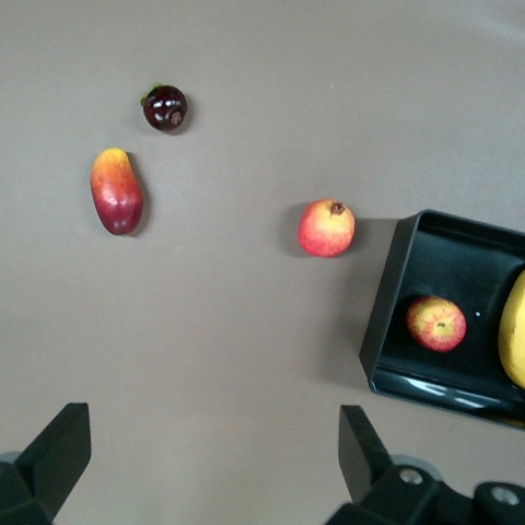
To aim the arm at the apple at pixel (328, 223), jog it 12 cm right and 8 cm up.
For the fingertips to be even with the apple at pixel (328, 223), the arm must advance 40 cm.
